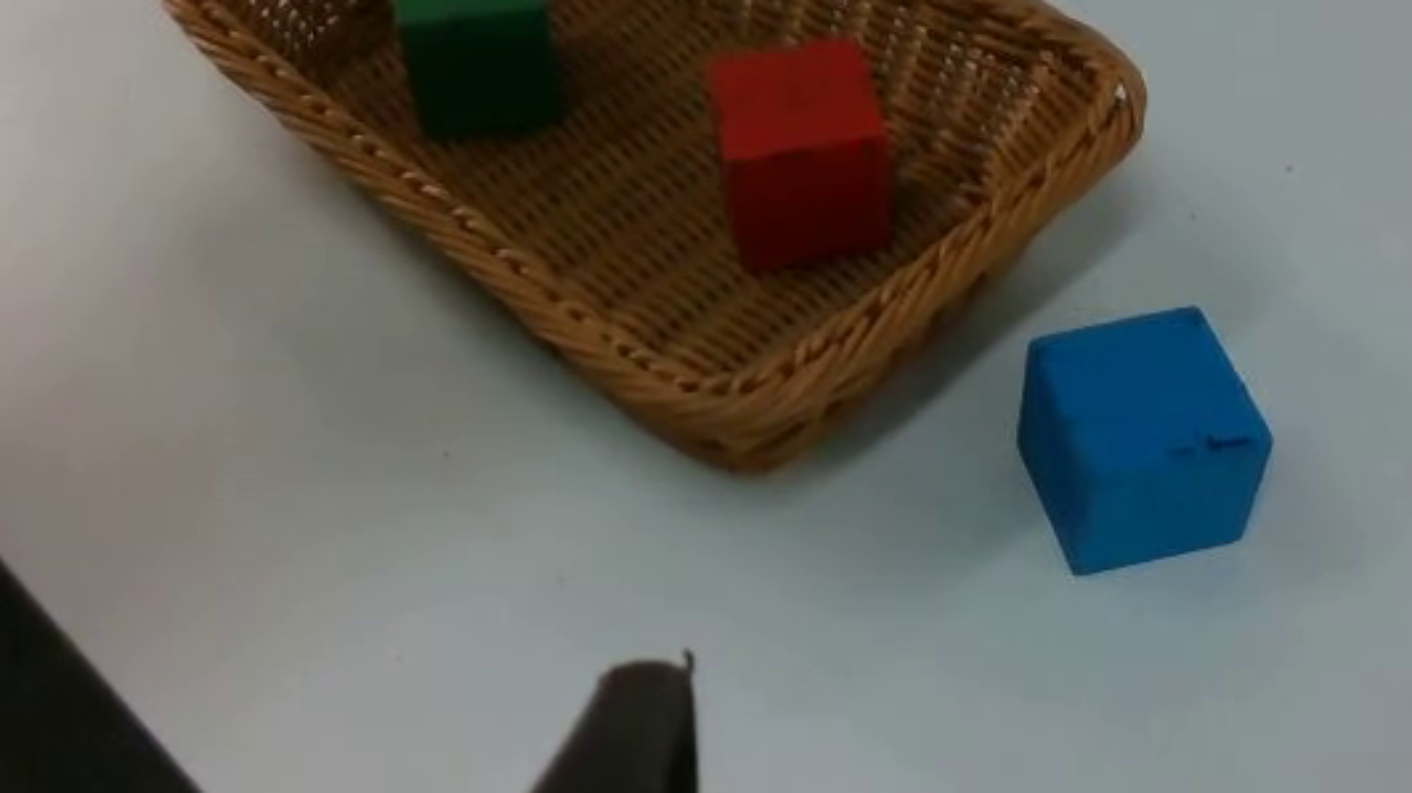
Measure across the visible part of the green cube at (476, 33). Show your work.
True size ≈ 4.8 cm
Endpoints: (401, 47), (547, 20)
Size in pixels = √((547 - 401)² + (47 - 20)²) = 148 px
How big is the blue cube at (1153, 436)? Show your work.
True size ≈ 6.8 cm
Endpoints: (1026, 464), (1259, 414)
Size in pixels = √((1259 - 1026)² + (464 - 414)²) = 238 px
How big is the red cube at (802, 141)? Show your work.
True size ≈ 6.6 cm
Endpoints: (787, 49), (822, 258)
Size in pixels = √((822 - 787)² + (258 - 49)²) = 212 px
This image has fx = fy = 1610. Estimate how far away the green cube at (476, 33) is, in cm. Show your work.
Depth = focal length · true size / size in pixels = 1610 · 4.8 / 148 = 52.2 cm
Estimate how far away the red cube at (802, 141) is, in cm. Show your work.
Depth = focal length · true size / size in pixels = 1610 · 6.6 / 212 = 50.1 cm
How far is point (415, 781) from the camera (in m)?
0.414
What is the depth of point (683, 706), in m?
0.106
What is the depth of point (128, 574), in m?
0.459
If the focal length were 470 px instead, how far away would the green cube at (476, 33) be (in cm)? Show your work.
Depth = focal length · true size / size in pixels = 470 · 4.8 / 148 = 15.2 cm
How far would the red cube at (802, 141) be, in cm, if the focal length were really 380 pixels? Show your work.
Depth = focal length · true size / size in pixels = 380 · 6.6 / 212 = 11.8 cm
